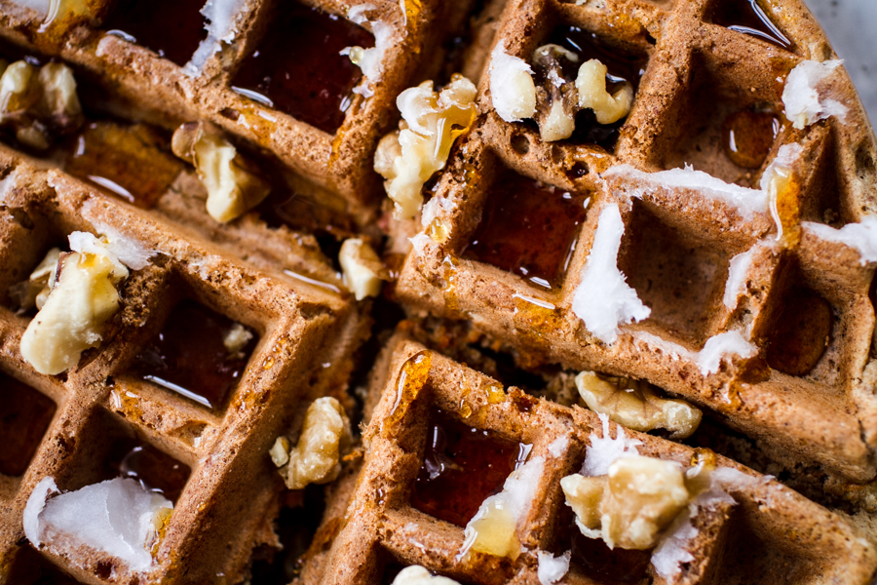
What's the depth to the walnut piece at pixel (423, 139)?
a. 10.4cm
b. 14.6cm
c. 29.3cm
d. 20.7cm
b. 14.6cm
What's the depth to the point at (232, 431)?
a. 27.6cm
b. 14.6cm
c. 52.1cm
b. 14.6cm
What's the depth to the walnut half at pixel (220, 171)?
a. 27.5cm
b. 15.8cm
b. 15.8cm
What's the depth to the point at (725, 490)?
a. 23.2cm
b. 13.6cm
b. 13.6cm
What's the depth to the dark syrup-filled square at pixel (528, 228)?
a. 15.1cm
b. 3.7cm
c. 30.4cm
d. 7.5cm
a. 15.1cm
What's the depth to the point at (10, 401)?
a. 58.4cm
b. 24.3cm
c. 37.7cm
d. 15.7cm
d. 15.7cm
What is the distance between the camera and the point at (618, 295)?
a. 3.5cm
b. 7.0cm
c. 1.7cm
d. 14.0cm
d. 14.0cm
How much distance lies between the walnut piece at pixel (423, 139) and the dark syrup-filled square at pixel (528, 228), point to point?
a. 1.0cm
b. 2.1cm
b. 2.1cm
